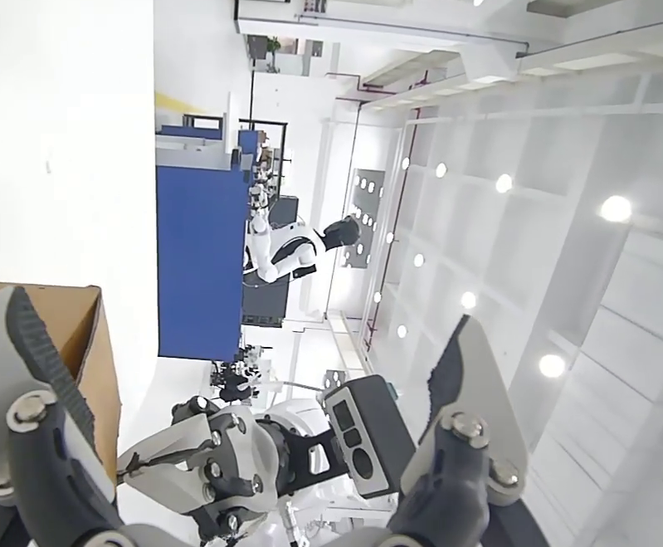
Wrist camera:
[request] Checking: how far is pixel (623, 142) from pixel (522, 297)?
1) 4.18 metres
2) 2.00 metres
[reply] 2)
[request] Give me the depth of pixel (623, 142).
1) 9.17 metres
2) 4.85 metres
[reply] 2)
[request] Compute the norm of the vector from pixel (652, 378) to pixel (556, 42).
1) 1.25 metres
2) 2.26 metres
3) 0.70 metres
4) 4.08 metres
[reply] 4)
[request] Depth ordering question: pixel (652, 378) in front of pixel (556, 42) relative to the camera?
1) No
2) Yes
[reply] 2)
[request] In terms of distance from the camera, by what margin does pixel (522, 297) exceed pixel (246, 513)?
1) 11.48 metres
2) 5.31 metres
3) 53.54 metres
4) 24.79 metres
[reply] 2)
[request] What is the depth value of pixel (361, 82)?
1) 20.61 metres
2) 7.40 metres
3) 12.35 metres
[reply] 2)
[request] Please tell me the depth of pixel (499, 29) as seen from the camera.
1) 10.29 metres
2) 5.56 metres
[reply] 2)
